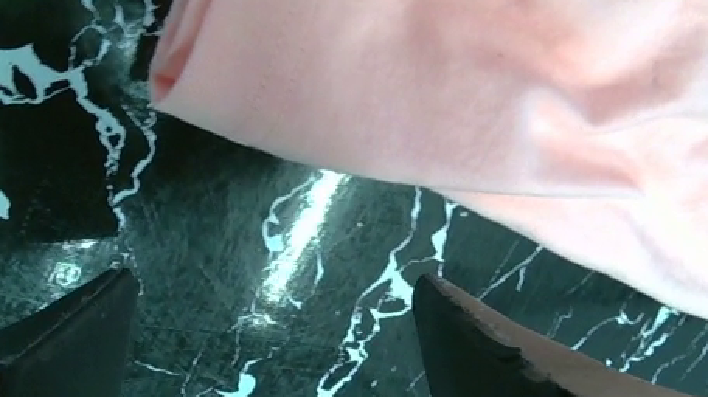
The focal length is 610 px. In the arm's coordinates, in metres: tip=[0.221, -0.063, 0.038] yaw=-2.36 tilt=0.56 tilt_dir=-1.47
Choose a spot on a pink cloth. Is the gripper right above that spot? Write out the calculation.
Pink cloth: pixel (522, 27)
Spot straight below the gripper: (234, 235)
Gap right in the image ≈ 0.079 m
Gap up in the image ≈ 0.058 m
Image right, in the arm's axes = (cos(yaw), sin(yaw)) = (cos(-2.36), sin(-2.36)) = (-0.710, -0.704)
Image up, in the arm's axes = (-sin(yaw), cos(yaw)) = (0.704, -0.710)
Move = gap right × image right + gap up × image up = 0.079 × (-0.710, -0.704) + 0.058 × (0.704, -0.710) = (-0.015, -0.097) m
Goal = tip + move = (0.221, -0.063) + (-0.015, -0.097) = (0.206, -0.160) m
Length of the move = √((-0.015)² + (-0.097)²) = 0.098 m
Lined up (within 0.02 m)? 0.098 ≥ 0.02, so no
